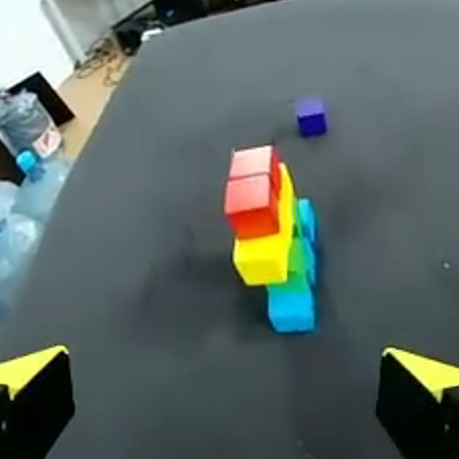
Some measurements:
A scanner reads this picture one horizontal line at a time, beginning with the top line. Which of the yellow cube seen at (x=263, y=259) or the purple cube seen at (x=312, y=124) does it reach first? -> the purple cube
Where would the purple cube seen at (x=312, y=124) land, top or bottom, once the image is given a quarter-turn counterclockwise? -> top
Where, right or left, would the purple cube seen at (x=312, y=124) be in a top-bottom flipped copy of the picture? -> right
Taking the top-left corner as the origin, which would have the maximum y pixel coordinate, the red cube seen at (x=249, y=195) or the purple cube seen at (x=312, y=124)? -> the red cube
